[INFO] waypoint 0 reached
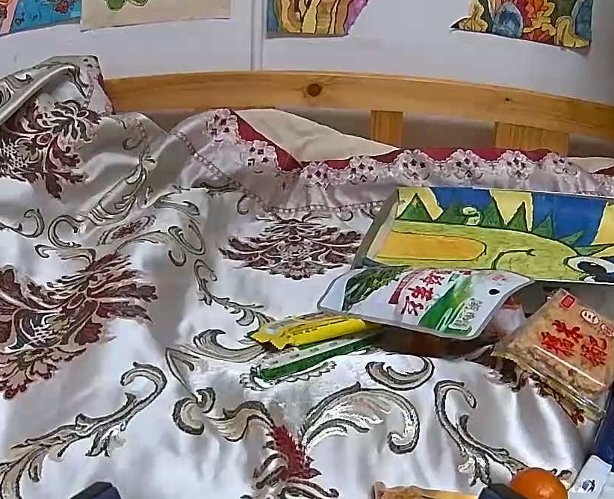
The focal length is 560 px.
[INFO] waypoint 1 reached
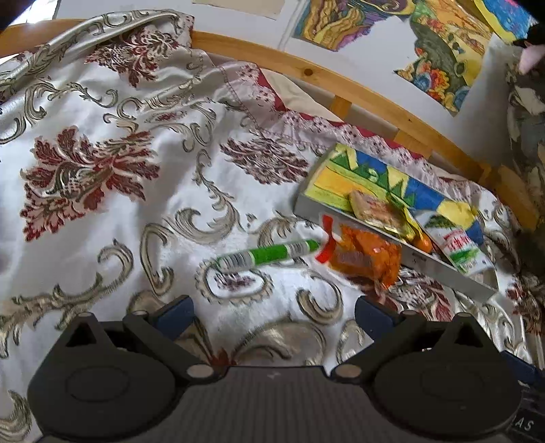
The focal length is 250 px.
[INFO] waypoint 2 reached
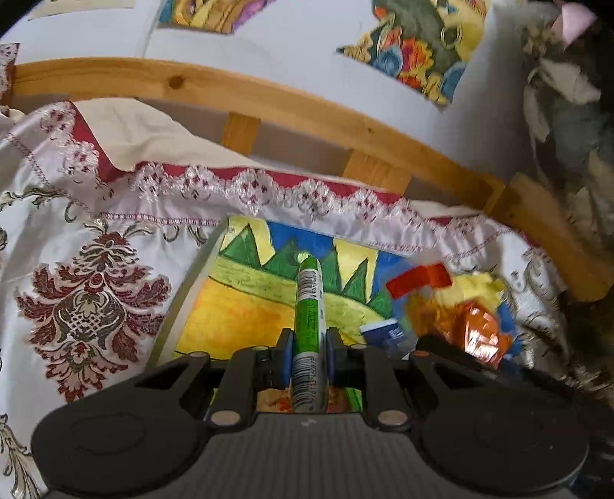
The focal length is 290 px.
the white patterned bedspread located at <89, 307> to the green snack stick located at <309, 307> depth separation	3.3 cm.
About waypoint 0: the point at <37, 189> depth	54.7 cm.
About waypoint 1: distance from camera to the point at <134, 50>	30.6 cm.
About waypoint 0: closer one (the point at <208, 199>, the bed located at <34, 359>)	The bed located at <34, 359>.
